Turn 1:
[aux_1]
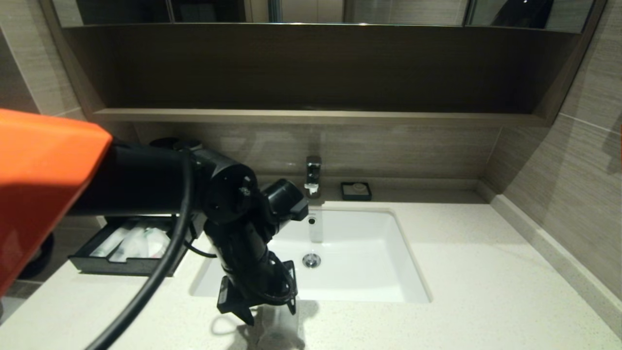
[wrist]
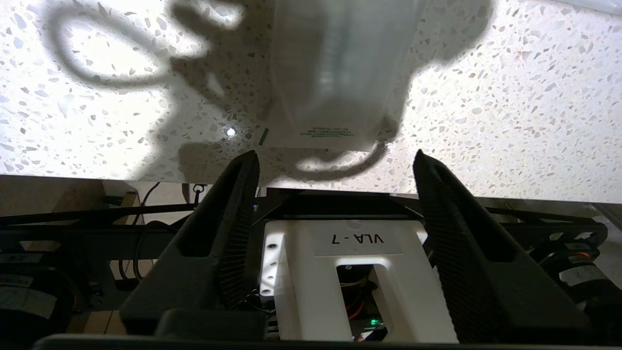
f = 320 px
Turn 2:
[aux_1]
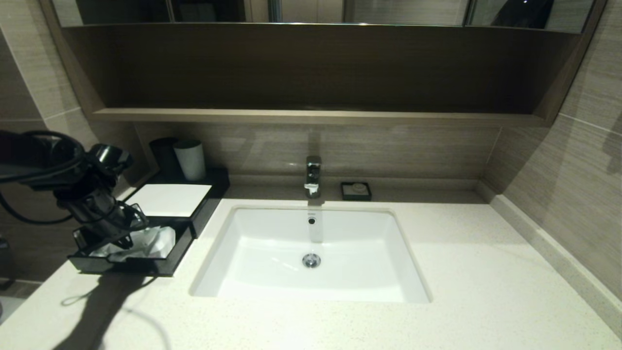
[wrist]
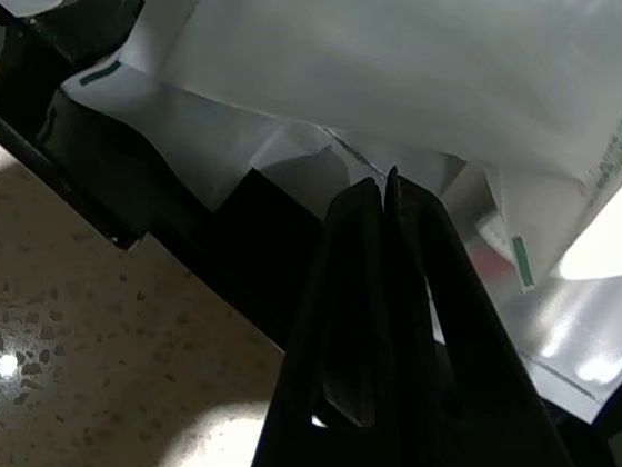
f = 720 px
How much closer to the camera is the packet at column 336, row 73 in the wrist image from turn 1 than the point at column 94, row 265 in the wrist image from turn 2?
3.3 centimeters.

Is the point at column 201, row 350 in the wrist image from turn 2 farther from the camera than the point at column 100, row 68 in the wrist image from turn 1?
Yes.

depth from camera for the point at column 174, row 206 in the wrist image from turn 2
13.8 centimeters.

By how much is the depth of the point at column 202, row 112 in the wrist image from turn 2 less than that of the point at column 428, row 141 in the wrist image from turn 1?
5.3 centimeters.

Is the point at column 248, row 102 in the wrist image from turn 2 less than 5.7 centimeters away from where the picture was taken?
No.

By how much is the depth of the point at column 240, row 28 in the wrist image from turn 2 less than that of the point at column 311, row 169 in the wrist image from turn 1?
7.0 centimeters.

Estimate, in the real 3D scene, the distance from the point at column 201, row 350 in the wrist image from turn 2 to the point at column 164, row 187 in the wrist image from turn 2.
6.5 centimeters.

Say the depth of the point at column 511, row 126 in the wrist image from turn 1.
19.7 centimeters.

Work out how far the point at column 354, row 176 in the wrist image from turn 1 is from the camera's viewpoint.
20.5 centimeters.

